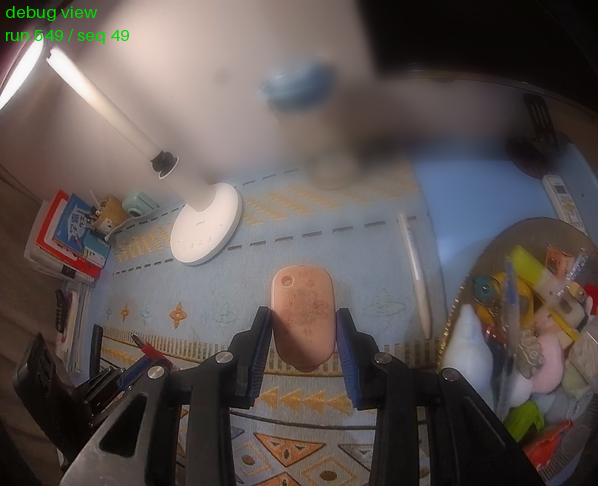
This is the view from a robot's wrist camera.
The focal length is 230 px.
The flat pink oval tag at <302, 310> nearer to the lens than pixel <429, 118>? Yes.
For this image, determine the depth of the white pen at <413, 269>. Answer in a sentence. Judging by eye, the white pen at <413, 269> is 22.3 cm from the camera.
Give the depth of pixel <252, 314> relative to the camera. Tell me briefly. The image puts pixel <252, 314> at a depth of 27.6 cm.
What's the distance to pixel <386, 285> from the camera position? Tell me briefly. From the lens, pixel <386, 285> is about 23.5 cm away.
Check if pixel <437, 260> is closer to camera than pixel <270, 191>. Yes.
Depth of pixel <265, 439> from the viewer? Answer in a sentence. The estimated depth of pixel <265, 439> from the camera is 20.1 cm.
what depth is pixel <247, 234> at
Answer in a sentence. In this image, the depth of pixel <247, 234> is roughly 33.2 cm.
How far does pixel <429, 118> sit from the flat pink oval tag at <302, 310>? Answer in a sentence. The segment joining the flat pink oval tag at <302, 310> and pixel <429, 118> has a length of 33.1 cm.
